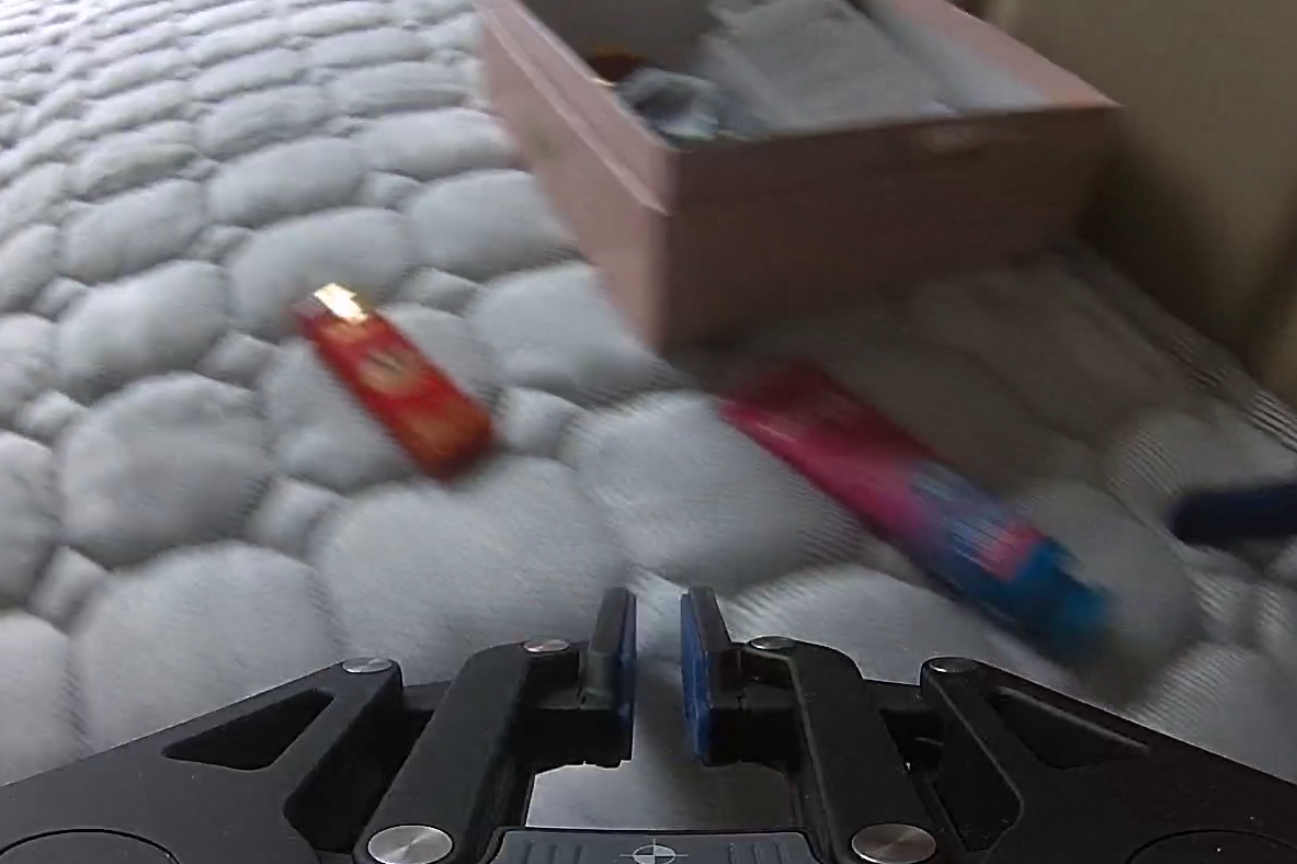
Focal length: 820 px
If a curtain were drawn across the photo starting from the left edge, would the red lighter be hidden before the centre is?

Yes.

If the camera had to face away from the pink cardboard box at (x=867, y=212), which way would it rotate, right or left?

Left.

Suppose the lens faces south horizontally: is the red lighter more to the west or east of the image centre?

East.

